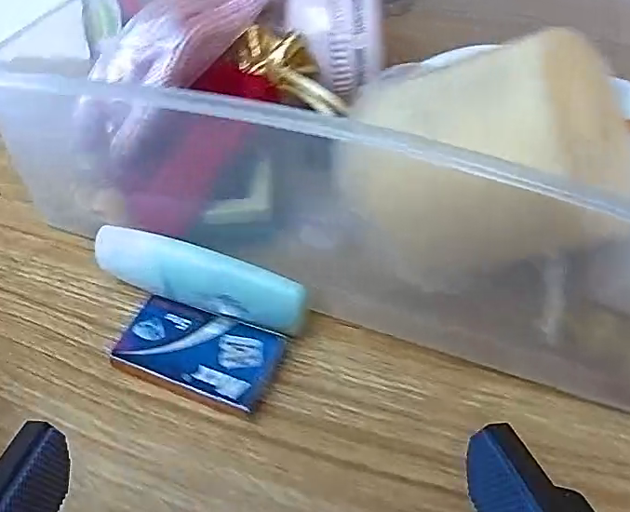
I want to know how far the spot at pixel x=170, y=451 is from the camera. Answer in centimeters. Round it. The camera is 15cm from the spot at pixel x=170, y=451.
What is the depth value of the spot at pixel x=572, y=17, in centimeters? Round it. The camera is 22cm from the spot at pixel x=572, y=17.
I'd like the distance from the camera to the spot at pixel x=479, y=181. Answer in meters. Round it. Around 0.12m.
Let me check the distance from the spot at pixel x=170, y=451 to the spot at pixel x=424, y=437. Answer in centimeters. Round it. Best guess: 7cm.
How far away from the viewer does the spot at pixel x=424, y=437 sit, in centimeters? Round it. Around 15cm.
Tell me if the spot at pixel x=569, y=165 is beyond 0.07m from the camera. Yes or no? yes
